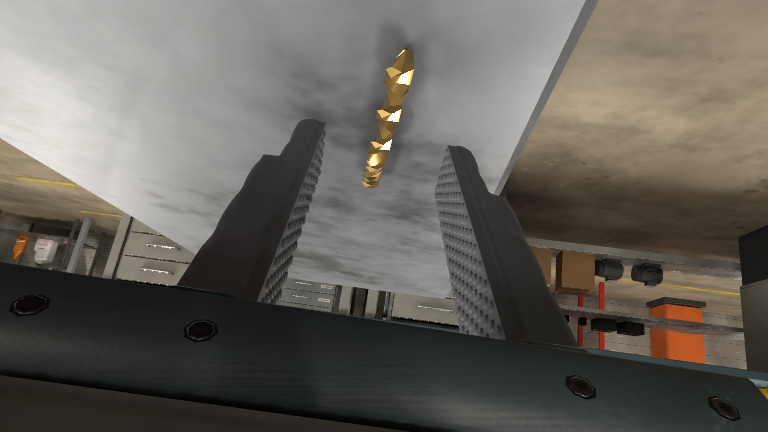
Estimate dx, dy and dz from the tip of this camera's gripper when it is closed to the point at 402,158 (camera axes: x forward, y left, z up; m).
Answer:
(0.115, -0.013, 0.014)

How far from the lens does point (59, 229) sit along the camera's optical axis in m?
5.626

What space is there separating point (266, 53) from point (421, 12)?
82 millimetres

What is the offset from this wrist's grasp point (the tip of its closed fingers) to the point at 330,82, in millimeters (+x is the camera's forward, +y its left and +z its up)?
(41, 27, 44)

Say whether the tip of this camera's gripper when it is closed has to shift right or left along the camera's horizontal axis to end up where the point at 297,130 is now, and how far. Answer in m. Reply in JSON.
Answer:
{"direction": "left", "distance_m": 0.032}

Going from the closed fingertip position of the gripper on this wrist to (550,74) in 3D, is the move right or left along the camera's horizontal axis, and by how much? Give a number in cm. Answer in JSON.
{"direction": "right", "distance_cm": 7.5}

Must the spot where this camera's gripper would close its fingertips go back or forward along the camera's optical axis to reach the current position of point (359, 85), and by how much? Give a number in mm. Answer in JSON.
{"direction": "forward", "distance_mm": 40}

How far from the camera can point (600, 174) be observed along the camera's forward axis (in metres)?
2.397

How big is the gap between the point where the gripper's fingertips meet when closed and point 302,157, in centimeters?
5.2

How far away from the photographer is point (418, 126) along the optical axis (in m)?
0.278

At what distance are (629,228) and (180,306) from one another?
11.040ft

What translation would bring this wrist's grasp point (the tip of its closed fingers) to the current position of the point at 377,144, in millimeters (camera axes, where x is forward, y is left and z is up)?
(77, 3, 18)

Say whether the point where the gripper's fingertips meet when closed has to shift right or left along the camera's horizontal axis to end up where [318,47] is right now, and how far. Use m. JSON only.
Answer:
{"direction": "left", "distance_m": 0.029}

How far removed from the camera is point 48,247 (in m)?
5.146

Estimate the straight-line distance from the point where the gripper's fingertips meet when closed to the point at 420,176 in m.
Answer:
0.141

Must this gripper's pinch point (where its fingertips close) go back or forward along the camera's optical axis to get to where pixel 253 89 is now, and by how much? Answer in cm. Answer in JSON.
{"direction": "forward", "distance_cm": 5.8}

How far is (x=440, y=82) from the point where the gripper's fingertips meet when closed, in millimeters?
57

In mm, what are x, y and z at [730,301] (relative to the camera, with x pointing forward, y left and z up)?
(4453, -3190, -787)

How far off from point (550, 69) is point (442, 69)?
4.8 cm

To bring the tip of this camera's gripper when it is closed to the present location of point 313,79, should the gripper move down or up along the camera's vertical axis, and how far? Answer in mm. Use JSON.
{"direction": "up", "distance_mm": 46}
